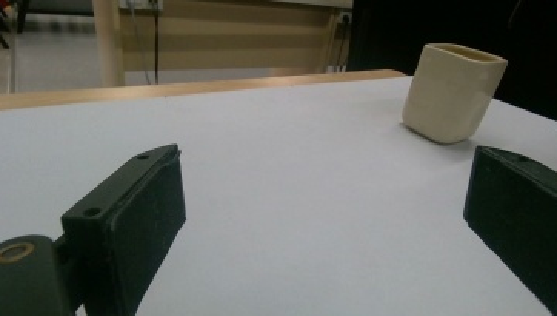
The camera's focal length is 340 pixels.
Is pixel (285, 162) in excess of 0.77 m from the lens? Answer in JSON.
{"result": false}
